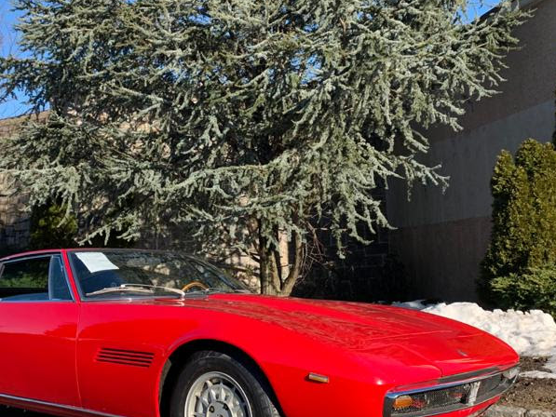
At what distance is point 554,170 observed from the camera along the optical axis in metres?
11.0

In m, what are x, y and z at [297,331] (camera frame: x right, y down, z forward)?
(0.10, 0.66, 4.15)

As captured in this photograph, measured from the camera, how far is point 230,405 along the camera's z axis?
4200 mm

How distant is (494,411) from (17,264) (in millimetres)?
4160

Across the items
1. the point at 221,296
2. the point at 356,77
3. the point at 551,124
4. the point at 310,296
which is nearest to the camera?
the point at 221,296

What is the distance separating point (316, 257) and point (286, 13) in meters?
6.45

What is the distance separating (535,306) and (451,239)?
18.0 ft

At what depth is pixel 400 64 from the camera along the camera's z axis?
9440 mm

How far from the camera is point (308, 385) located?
12.8 feet

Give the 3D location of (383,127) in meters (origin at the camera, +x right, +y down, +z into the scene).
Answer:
(1.42, -1.10, 10.50)

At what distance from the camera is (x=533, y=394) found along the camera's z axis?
717 cm

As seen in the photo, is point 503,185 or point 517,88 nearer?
point 503,185

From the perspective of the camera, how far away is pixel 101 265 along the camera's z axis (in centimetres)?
535

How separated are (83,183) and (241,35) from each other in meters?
3.35

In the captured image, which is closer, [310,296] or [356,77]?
[356,77]

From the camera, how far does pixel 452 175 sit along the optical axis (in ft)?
50.6

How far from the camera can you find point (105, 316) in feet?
15.9

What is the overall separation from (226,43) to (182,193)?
7.10 ft

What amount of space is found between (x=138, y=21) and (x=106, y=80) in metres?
1.00

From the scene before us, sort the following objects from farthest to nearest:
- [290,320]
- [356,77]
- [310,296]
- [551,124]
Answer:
[310,296]
[551,124]
[356,77]
[290,320]

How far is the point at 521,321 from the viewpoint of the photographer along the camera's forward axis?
968 cm

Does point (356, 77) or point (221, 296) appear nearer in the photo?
point (221, 296)

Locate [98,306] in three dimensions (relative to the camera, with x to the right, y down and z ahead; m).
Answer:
(-1.18, 0.64, 4.94)
